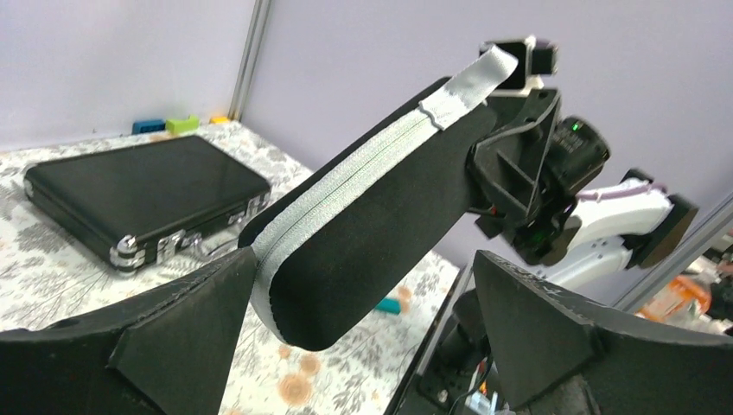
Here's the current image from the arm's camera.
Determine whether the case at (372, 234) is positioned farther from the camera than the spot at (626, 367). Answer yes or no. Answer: yes
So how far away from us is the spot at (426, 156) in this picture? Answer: Maybe 18.6 cm.
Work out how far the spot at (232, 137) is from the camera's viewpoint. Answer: Estimated at 92.0 cm.
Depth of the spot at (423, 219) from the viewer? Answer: Roughly 19.2 cm.
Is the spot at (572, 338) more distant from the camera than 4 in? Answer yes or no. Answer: no
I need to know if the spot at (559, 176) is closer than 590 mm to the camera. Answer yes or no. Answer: yes
